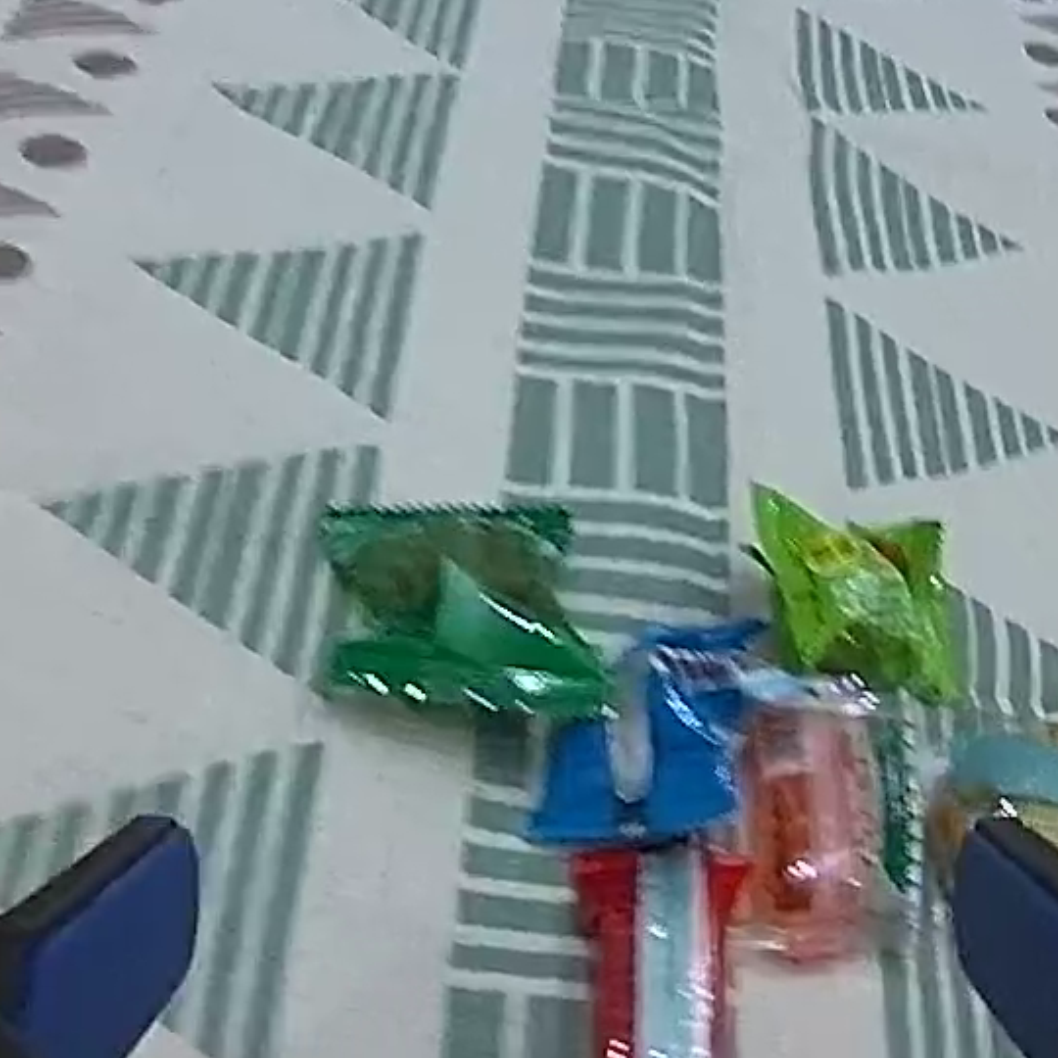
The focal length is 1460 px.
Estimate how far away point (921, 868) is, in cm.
29.3
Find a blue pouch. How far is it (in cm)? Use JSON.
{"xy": [655, 753], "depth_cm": 27.4}
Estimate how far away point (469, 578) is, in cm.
27.9
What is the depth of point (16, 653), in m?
0.276
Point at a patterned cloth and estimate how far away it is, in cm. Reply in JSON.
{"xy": [204, 204], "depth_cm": 38.1}
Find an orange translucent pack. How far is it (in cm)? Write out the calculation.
Location: (806, 821)
Endpoints: (735, 828), (882, 828)
Size in pixels = 882 − 735 = 147 px
Real size ≈ 2.9 cm
Distance from the camera = focal length × real size / size in pixels = 1460 × 2.9 / 147 = 28.8 cm
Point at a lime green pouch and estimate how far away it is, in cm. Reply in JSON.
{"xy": [861, 600], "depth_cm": 30.8}
